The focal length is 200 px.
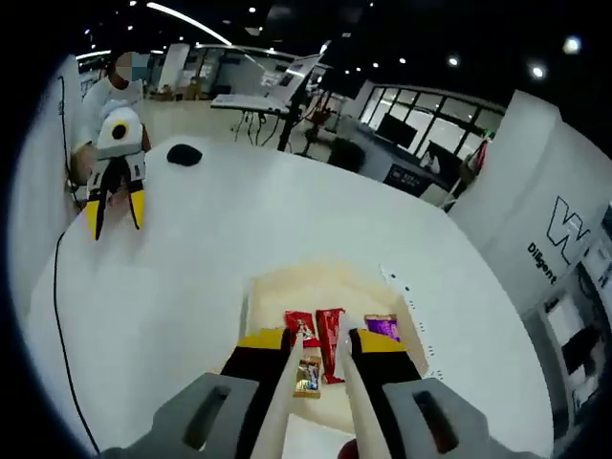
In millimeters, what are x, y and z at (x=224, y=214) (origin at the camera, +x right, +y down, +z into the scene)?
(-151, -40, 301)

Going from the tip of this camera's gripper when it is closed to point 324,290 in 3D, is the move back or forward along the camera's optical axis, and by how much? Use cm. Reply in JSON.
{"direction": "forward", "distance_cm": 12.4}

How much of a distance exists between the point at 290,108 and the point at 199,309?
0.696 meters

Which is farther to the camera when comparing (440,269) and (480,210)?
(480,210)

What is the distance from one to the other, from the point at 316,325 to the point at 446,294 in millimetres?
311

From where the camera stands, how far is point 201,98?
3699mm

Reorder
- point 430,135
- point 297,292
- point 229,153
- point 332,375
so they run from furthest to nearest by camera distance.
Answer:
1. point 430,135
2. point 229,153
3. point 297,292
4. point 332,375

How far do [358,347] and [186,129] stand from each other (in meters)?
3.758

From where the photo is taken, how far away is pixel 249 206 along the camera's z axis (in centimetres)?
34.1

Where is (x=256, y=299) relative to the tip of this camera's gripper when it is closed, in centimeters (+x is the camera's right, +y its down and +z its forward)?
(-7.5, 0.7, 6.9)

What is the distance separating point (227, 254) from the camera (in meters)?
0.246

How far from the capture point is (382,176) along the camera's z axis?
81.82 inches

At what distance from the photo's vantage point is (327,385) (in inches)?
6.27

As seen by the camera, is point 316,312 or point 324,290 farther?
point 324,290

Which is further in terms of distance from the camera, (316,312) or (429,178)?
(429,178)

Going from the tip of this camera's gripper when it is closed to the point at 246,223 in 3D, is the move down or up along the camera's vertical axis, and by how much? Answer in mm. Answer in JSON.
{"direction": "up", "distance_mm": 81}

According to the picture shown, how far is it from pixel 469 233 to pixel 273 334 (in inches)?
107.41

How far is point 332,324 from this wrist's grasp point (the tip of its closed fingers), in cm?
8.2

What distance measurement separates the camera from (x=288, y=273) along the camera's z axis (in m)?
0.223

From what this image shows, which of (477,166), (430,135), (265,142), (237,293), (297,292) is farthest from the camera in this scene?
(430,135)

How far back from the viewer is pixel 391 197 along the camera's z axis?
661 mm

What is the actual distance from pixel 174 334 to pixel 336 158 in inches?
113.12

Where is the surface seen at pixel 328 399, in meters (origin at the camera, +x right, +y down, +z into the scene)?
(0.010, 0.151, 0.148)

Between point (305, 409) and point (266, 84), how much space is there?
18.115 ft

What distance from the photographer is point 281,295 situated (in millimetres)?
223

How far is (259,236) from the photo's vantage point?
0.295 metres

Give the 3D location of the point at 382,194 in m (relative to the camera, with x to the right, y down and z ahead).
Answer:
(0.219, -0.151, 0.647)
